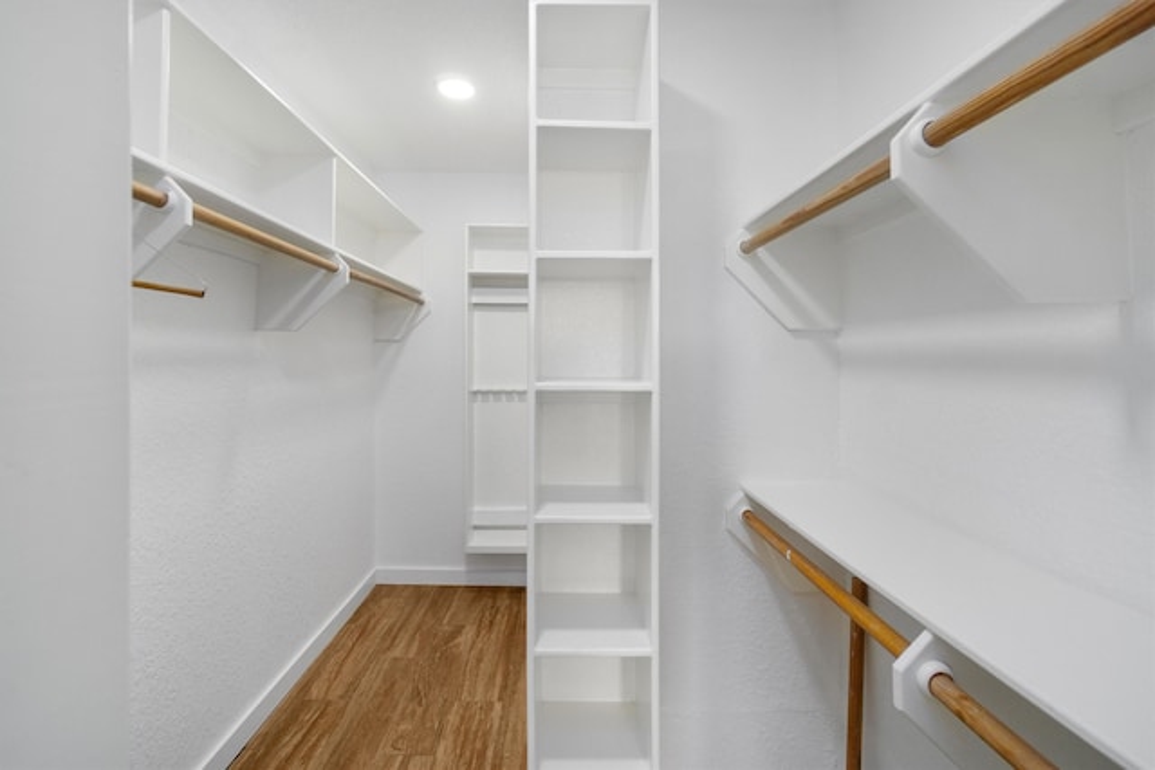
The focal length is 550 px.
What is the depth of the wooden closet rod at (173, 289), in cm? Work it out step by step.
Edge pixels: (131, 283), (205, 295)
Physical span ~ 15.8 cm
Span in pixels = sqrt((205 - 131)**2 + (295 - 283)**2) = 75 px
Depth = focal length * physical span / span in pixels = 550 * 15.8 / 75 = 115.9 cm
